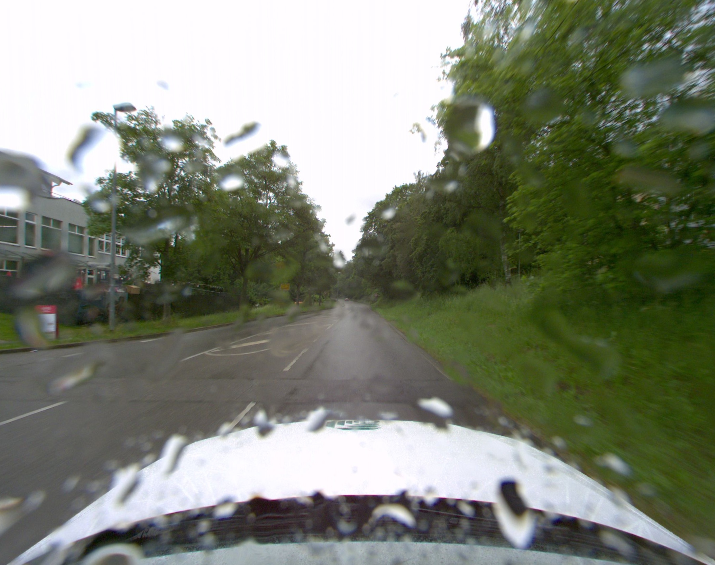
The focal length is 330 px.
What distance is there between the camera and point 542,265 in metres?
10.9

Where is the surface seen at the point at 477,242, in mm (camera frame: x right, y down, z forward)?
(6283, -2084, 17577)

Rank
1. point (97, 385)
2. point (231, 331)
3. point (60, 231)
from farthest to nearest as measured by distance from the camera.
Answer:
point (60, 231) → point (231, 331) → point (97, 385)

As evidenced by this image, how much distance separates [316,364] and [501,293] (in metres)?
10.8

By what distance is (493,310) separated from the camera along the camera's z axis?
533 inches

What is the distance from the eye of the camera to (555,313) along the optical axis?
914 centimetres

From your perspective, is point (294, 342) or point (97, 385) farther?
point (294, 342)

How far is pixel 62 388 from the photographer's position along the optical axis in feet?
17.6

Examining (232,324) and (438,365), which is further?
(232,324)

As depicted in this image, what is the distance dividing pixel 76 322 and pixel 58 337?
552cm

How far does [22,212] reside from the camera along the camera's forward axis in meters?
22.6

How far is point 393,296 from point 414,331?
196ft

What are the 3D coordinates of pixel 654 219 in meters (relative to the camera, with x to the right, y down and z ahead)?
(6.81, -1.42, 7.80)

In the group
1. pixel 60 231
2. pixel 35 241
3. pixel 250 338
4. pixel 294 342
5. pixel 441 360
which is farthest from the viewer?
pixel 60 231

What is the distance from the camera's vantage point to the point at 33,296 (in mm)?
15376

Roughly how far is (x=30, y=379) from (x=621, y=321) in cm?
1176

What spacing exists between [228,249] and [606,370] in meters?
22.1

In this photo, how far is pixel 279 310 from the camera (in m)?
31.0

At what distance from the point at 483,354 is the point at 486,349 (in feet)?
2.63

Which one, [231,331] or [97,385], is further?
[231,331]

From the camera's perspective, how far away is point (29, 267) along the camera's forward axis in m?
24.5

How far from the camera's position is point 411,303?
34.1 meters

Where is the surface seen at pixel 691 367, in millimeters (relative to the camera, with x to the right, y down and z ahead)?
(4849, 1224, 4863)
